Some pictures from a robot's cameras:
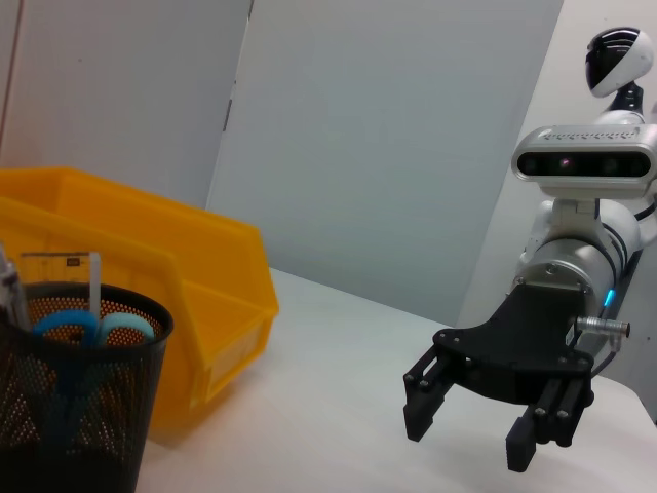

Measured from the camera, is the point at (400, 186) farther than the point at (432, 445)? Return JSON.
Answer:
{"answer": true}
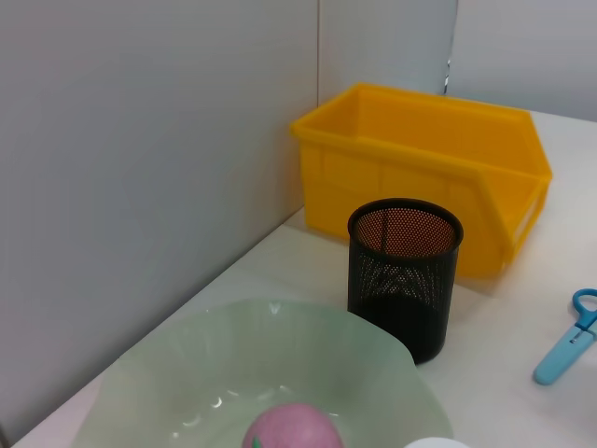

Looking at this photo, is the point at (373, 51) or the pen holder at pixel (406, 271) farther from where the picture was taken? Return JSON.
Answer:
{"answer": "point at (373, 51)"}
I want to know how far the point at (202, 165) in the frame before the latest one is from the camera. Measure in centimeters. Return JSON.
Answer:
{"answer_cm": 83.8}
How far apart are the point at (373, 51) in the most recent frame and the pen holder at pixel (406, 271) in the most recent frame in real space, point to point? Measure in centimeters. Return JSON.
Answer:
{"answer_cm": 37.9}
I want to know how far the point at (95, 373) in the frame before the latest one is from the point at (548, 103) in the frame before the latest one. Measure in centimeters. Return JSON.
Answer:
{"answer_cm": 228.0}
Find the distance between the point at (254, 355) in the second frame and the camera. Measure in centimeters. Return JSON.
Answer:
{"answer_cm": 41.8}
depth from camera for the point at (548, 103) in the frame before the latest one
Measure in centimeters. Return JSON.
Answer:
{"answer_cm": 228.2}
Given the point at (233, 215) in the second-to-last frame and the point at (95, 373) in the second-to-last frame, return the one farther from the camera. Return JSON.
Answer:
{"answer": "point at (233, 215) in the second-to-last frame"}
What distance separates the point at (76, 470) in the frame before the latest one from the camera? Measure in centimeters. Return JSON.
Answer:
{"answer_cm": 29.5}
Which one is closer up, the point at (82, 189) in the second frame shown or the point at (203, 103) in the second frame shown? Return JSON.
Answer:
{"answer": "point at (82, 189) in the second frame shown"}
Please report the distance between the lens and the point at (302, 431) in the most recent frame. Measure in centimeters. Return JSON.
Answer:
{"answer_cm": 33.6}
